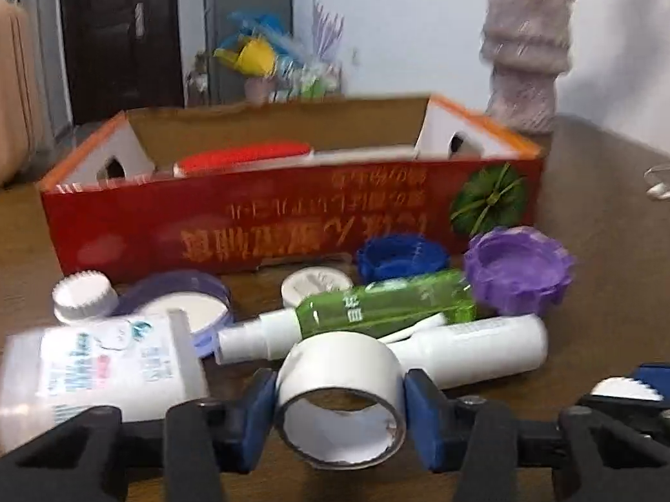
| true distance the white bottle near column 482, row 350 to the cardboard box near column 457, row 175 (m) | 0.132 |
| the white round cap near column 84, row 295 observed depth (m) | 0.257 |
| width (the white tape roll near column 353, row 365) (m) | 0.036 |
